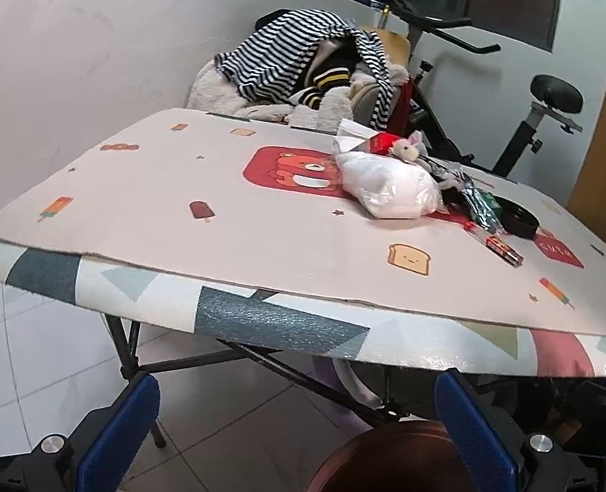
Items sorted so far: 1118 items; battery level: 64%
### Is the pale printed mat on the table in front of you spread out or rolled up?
Spread out flat

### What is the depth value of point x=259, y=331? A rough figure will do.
22 centimetres

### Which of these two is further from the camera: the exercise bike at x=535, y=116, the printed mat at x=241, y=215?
The exercise bike

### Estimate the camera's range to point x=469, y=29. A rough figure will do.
117 centimetres

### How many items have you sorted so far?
1118 items

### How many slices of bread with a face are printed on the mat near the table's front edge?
There is one.

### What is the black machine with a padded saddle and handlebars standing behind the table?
It is an exercise bike.

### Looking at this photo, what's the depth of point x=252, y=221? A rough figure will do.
32 centimetres

